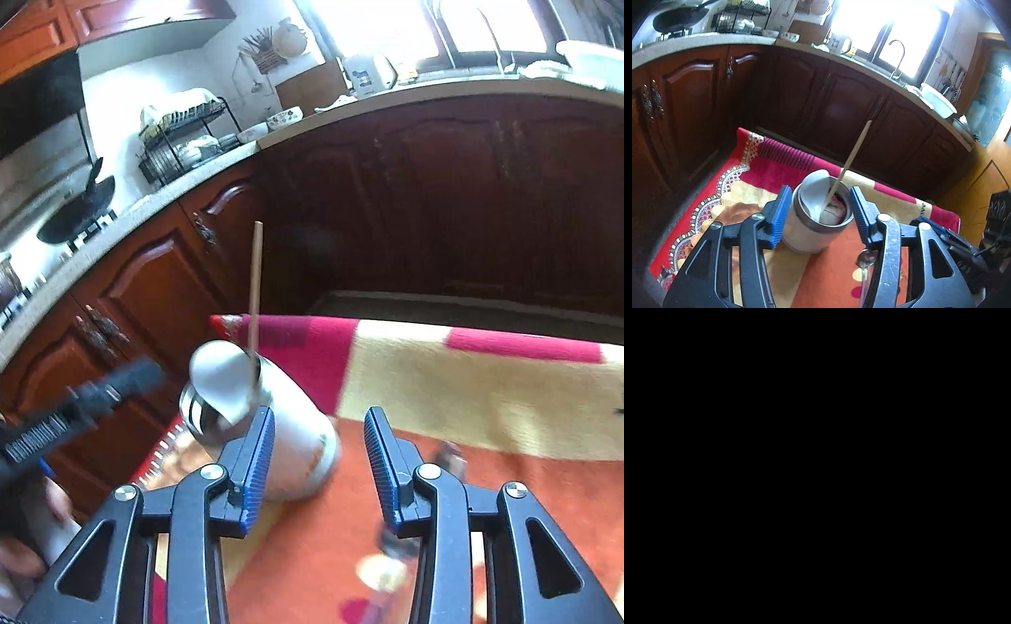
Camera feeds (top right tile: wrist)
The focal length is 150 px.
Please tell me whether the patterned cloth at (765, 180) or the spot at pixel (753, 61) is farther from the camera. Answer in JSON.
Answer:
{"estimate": "spot at pixel (753, 61)"}
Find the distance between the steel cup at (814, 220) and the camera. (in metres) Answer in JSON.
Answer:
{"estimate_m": 0.155}
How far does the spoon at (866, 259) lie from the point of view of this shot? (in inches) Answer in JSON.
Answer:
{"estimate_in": 9.3}
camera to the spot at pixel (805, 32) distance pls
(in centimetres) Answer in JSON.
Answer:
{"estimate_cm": 102.6}
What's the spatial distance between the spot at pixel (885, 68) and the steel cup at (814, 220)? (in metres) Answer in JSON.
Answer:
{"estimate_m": 1.495}
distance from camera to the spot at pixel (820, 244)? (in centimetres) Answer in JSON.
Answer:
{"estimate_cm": 18.8}
